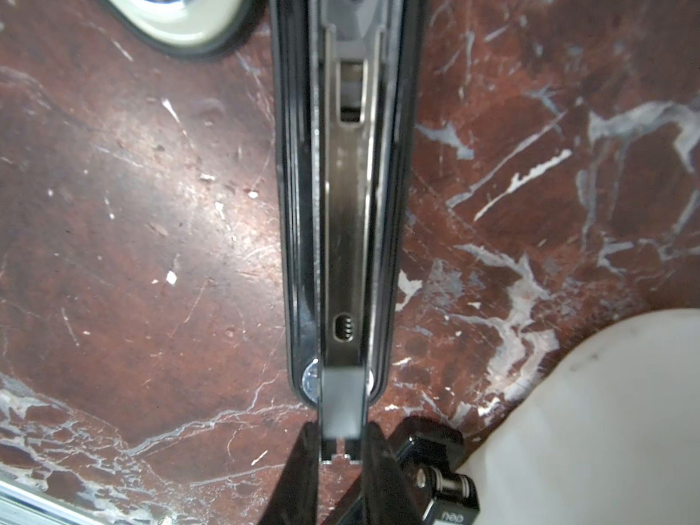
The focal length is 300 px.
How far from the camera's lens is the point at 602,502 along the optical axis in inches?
3.58

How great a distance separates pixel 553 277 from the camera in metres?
0.113

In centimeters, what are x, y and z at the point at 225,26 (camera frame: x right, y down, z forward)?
(-3.0, -5.3, 7.1)

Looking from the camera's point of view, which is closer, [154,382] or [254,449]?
[154,382]

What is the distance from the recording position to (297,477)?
6.8cm

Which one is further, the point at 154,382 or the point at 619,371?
the point at 154,382

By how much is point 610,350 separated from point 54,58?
0.192m

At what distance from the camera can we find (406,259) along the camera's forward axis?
108mm

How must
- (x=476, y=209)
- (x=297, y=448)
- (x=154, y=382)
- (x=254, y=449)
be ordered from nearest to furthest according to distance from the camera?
1. (x=297, y=448)
2. (x=476, y=209)
3. (x=154, y=382)
4. (x=254, y=449)

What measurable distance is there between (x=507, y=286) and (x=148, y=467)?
201 millimetres

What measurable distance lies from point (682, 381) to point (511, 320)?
0.151ft

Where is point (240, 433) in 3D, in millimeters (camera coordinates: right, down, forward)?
(-56, 80, 149)

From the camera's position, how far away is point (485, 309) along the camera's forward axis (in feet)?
0.391

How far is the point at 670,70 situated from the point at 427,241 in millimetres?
76

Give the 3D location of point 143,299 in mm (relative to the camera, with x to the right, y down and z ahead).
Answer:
(-80, 13, 113)

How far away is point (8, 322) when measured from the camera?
0.116 meters

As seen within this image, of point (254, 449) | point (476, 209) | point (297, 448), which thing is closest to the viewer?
point (297, 448)

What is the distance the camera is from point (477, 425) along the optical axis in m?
0.150

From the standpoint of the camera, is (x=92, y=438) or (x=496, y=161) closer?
(x=496, y=161)

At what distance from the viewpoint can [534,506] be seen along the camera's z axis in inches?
4.29

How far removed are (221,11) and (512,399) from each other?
0.171m

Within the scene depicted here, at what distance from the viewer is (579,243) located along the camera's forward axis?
10.7 centimetres

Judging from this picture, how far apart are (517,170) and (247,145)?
3.28 inches
